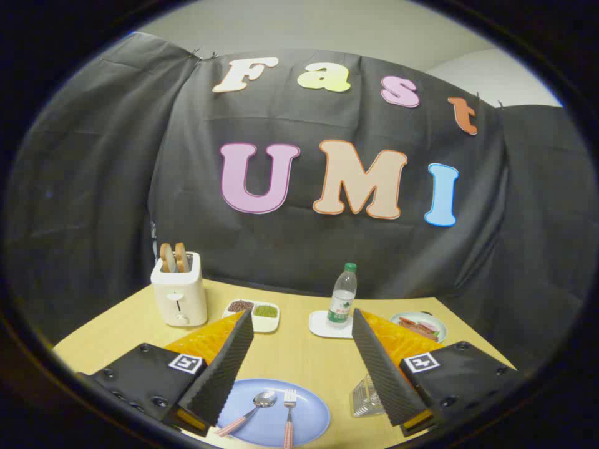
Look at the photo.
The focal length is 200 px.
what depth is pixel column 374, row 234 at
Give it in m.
0.721 m.

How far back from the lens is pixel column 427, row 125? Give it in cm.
63.1 cm.

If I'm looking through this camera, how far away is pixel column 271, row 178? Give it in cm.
70.7 cm.

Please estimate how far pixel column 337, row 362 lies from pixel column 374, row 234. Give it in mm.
523 mm.

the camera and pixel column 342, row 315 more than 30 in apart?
No.

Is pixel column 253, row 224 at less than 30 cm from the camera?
No.

